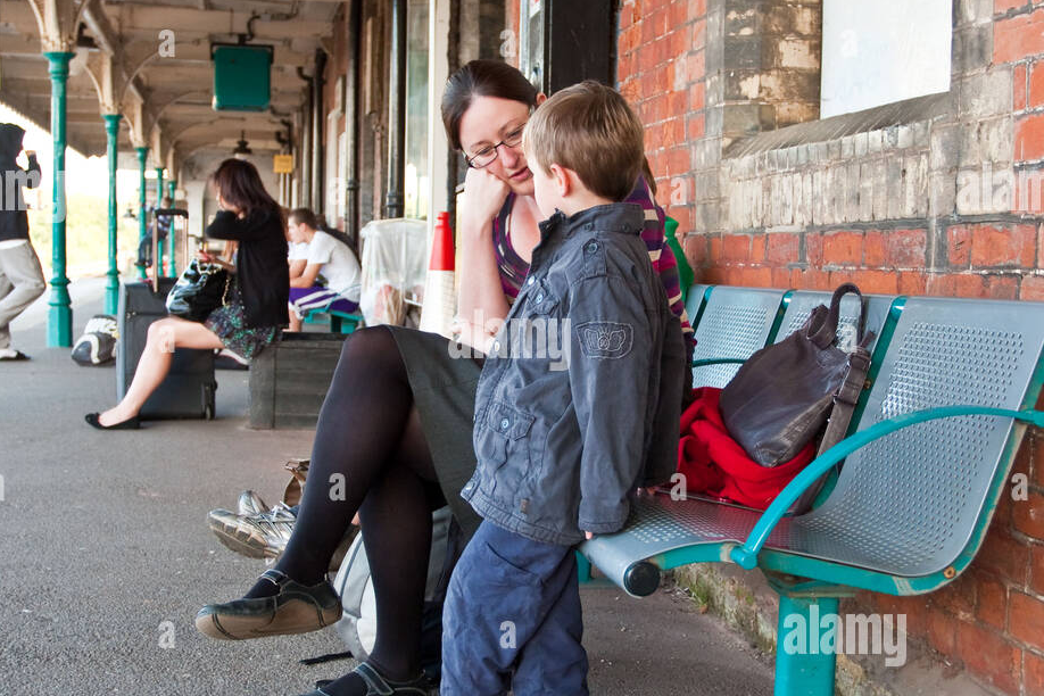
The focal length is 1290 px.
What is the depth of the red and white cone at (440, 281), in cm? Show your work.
Opposite edges: (449, 212), (432, 332)
True span ≈ 30.9 cm
Span in the image = √((449 - 432)² + (332 - 212)²) = 121 px
Distance = focal length · true span / span in the image = 1290 · 30.9 / 121 = 329.4 cm
